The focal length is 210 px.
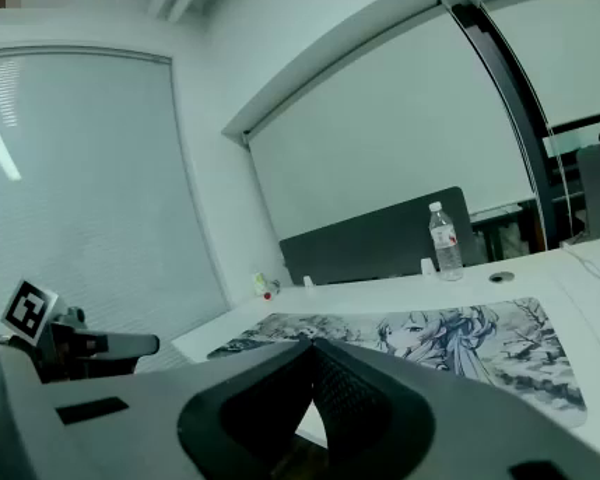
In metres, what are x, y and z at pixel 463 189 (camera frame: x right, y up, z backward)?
(0.593, 0.180, -0.628)

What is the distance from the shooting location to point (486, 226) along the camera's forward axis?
104.1 cm

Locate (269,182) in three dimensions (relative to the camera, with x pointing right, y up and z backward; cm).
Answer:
(-18.6, 34.1, -123.1)

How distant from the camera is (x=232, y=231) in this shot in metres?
1.140

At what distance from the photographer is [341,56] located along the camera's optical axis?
30.62 inches

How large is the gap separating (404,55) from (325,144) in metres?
0.529

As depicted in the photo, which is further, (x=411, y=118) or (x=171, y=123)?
(x=171, y=123)

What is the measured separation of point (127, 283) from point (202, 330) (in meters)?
0.382

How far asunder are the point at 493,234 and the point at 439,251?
102.2 centimetres

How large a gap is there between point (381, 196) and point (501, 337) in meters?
0.687

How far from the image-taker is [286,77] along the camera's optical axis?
87.5cm

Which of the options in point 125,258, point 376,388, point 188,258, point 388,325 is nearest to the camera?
point 376,388

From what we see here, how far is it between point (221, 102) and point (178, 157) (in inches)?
17.73

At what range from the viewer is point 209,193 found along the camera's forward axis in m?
1.080

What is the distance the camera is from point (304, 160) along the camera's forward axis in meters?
1.037

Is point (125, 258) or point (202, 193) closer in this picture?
point (125, 258)

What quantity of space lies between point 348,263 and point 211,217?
735mm

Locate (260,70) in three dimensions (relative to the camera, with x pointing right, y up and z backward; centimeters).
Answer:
(-21.6, 86.3, -90.0)

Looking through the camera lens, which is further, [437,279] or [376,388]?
[437,279]

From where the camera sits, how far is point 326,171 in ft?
3.182

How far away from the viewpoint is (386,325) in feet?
1.453

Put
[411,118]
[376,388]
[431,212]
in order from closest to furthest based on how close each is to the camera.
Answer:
1. [376,388]
2. [431,212]
3. [411,118]

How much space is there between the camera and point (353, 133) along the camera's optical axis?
2.764ft
